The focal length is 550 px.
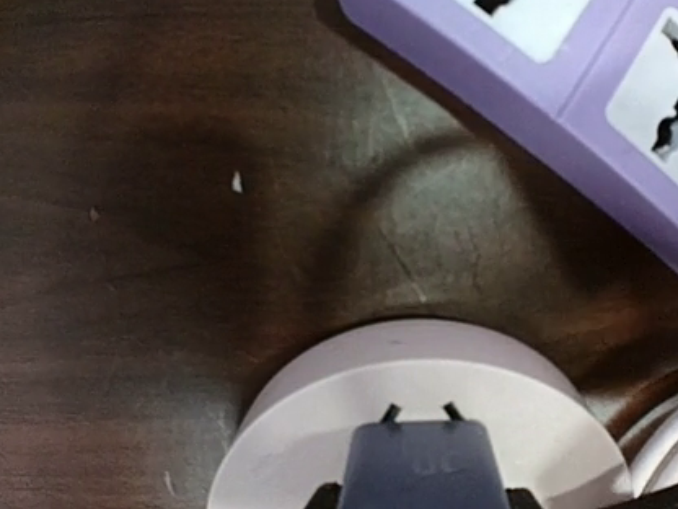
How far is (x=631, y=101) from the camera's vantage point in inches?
3.96

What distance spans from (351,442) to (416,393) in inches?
0.63

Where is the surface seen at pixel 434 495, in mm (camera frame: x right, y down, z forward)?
(14, 37, 78)

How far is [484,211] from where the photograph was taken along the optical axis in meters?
0.134

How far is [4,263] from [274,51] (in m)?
0.092

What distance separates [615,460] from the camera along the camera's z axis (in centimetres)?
10.3

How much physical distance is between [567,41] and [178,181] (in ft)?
0.311

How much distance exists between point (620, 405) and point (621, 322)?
27mm

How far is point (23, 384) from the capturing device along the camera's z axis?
0.137 meters

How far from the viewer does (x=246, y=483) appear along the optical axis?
0.111m

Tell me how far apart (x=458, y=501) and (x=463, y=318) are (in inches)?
2.67

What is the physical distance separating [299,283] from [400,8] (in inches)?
2.71

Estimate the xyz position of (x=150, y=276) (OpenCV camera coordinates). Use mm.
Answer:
(-48, 6, 134)

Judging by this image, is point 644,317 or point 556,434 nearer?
point 556,434

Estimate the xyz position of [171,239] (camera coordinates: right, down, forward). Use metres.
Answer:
(-0.042, -0.004, 0.133)

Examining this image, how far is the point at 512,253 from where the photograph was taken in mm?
136

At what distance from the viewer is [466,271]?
0.136 meters

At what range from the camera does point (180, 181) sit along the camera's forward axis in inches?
5.14

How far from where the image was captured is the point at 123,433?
0.140 metres

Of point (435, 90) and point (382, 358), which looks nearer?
point (382, 358)

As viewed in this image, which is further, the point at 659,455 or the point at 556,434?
the point at 659,455
